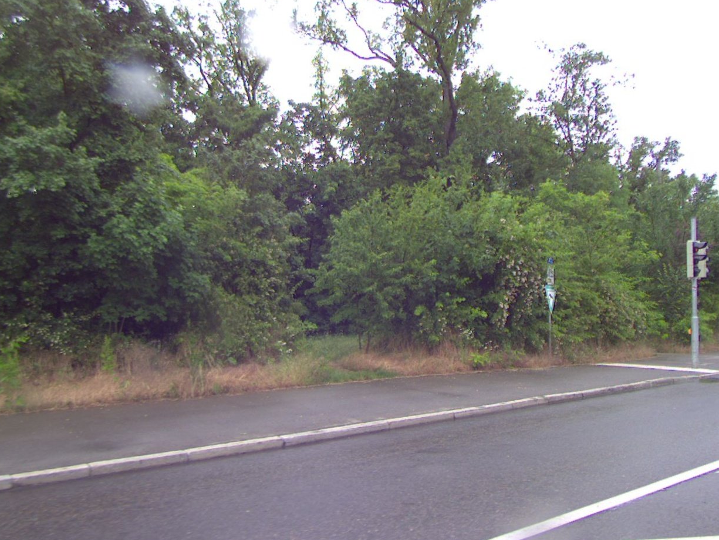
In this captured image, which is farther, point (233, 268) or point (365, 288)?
point (365, 288)

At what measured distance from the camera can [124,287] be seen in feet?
36.9

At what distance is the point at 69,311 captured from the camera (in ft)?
38.8

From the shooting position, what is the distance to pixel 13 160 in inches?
384

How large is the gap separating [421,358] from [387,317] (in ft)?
8.29

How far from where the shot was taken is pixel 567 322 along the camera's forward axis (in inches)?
683

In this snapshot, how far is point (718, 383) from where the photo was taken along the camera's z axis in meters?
11.6

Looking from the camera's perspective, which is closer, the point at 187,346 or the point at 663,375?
the point at 187,346

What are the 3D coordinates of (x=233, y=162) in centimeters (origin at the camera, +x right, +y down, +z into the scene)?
(-291, -236, 1317)

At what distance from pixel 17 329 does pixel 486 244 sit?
1096cm

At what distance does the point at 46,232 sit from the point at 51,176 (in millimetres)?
2363

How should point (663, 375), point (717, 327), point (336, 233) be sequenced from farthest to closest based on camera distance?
1. point (717, 327)
2. point (336, 233)
3. point (663, 375)

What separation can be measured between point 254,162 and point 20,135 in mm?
5714

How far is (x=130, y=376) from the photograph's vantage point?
1024cm

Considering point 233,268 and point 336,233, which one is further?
point 336,233

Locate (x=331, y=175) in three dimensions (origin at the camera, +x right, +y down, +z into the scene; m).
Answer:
(-1.37, -4.25, 27.31)

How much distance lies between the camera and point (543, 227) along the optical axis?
49.2ft

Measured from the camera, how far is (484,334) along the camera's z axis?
15772mm

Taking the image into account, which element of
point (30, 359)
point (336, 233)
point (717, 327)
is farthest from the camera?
point (717, 327)

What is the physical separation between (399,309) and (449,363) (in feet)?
5.92

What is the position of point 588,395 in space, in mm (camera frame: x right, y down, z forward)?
(3936, 2092, 10227)

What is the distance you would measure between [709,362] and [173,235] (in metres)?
13.9

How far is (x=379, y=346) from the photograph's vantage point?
16144mm
